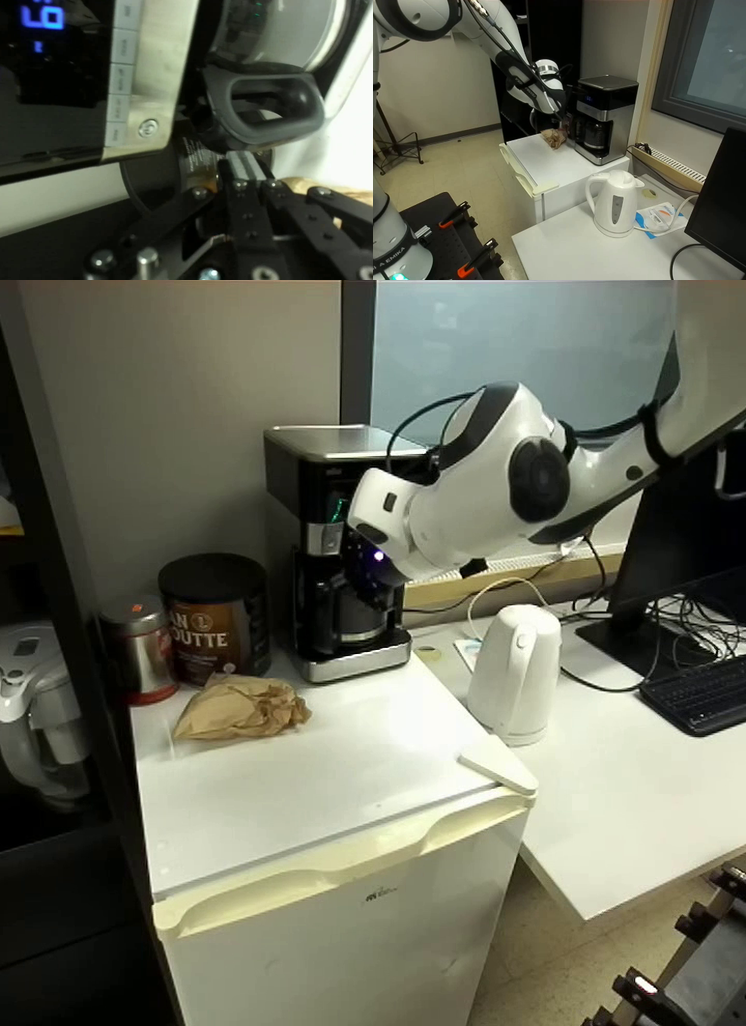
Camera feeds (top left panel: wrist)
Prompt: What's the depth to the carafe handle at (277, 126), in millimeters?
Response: 234 mm

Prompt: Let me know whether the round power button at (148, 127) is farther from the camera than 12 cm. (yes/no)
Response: Yes

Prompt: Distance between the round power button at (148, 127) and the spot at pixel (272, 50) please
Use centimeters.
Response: 13.1 cm

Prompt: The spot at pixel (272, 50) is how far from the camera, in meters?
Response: 0.240 m

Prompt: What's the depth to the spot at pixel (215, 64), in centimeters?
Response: 21.7 cm

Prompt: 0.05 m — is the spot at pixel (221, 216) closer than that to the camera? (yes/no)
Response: No

